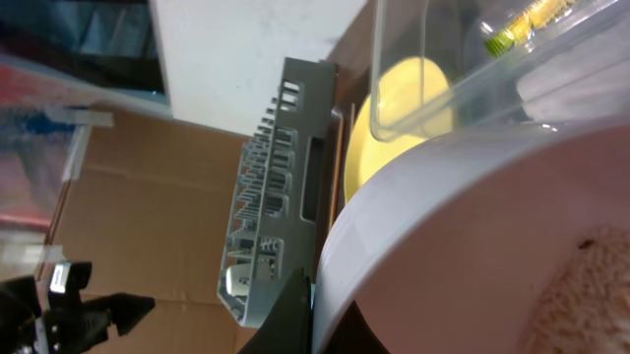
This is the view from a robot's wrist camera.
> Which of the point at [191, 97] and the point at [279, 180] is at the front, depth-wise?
the point at [279, 180]
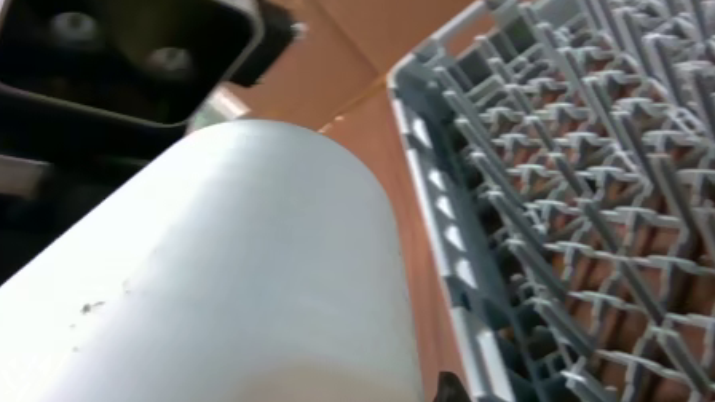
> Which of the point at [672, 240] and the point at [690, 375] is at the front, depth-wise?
the point at [690, 375]
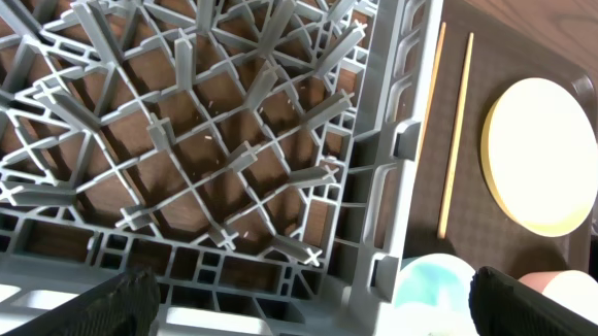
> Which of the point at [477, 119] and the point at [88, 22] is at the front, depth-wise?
the point at [88, 22]
